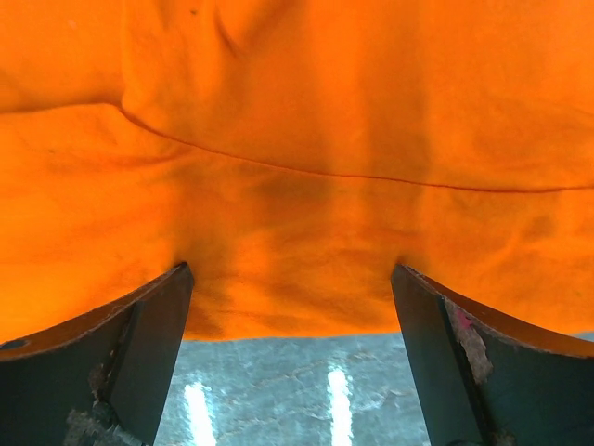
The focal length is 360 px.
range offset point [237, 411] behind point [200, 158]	0.044 meters
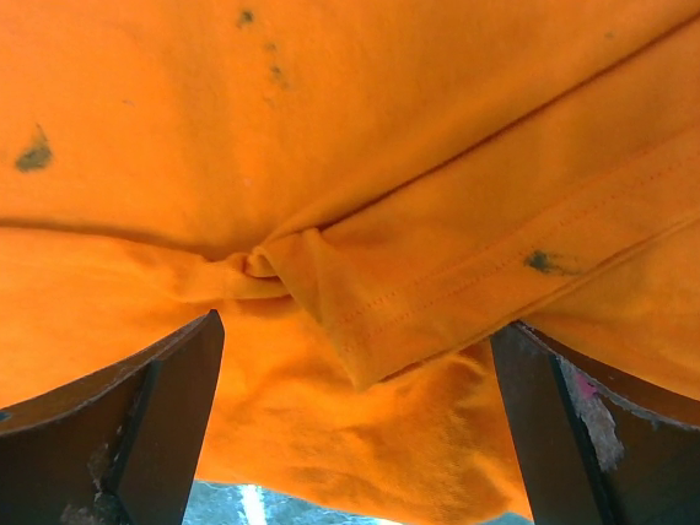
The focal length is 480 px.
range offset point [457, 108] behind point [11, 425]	0.067 meters
